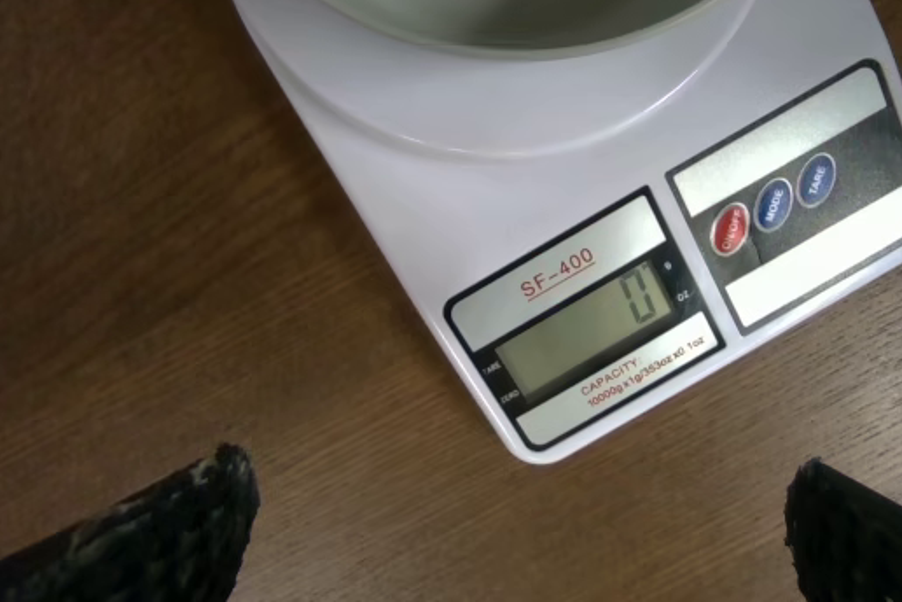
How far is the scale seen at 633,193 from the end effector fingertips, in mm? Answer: 94 mm
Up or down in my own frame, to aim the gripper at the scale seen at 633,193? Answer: up
